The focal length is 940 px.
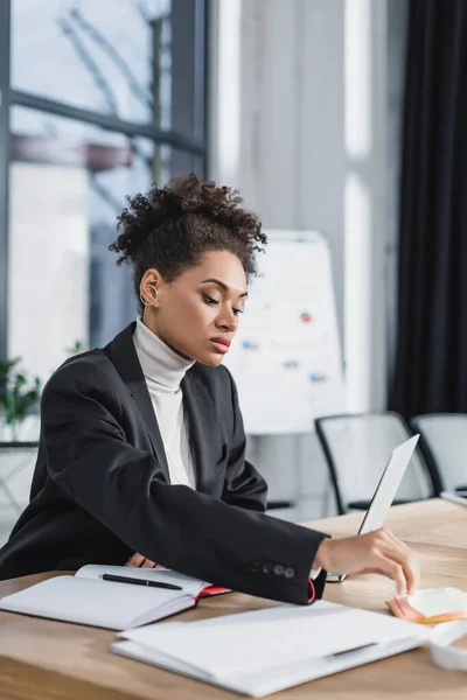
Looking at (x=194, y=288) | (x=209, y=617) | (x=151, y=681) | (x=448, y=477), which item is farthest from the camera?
(x=448, y=477)

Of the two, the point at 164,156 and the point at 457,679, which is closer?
the point at 457,679

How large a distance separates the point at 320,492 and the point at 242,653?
14.0ft

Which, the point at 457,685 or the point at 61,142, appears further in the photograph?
the point at 61,142

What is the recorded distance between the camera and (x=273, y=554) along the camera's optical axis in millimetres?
1350

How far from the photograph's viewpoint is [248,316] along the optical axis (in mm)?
4734

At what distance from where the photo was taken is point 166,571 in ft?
5.02

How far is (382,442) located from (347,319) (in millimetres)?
1567

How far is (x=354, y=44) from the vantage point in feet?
17.7

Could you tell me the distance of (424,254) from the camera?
17.9 feet

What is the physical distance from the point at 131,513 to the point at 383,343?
4.24 metres

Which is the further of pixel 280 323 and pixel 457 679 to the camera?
pixel 280 323

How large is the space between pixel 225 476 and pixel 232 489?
3 cm

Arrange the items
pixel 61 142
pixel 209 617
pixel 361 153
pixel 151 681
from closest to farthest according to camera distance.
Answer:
pixel 151 681
pixel 209 617
pixel 61 142
pixel 361 153

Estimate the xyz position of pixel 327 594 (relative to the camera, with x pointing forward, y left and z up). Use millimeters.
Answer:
(1533, -153, -397)

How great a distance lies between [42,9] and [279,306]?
1.82 metres

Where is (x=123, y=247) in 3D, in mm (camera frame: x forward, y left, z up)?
(1990, 232, 215)

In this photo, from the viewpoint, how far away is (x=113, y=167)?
4801mm

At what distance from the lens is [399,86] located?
564 cm

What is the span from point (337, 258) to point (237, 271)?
3.57 metres

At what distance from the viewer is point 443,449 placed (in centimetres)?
372

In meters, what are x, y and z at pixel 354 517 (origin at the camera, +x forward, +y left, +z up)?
(2.49, -0.32, -0.44)

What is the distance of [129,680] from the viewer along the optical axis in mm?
1068
